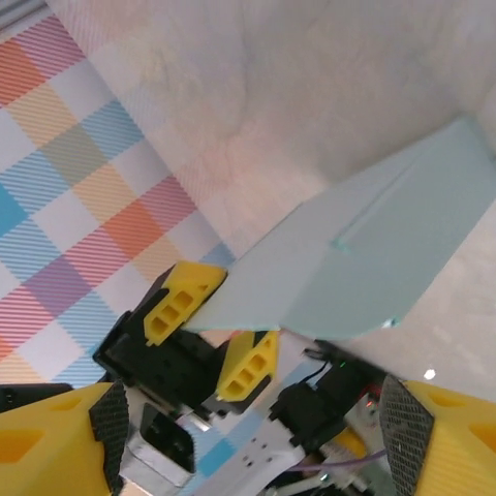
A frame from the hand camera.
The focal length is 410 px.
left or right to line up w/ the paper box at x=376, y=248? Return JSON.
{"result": "right"}
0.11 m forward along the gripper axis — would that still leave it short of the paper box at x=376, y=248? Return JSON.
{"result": false}
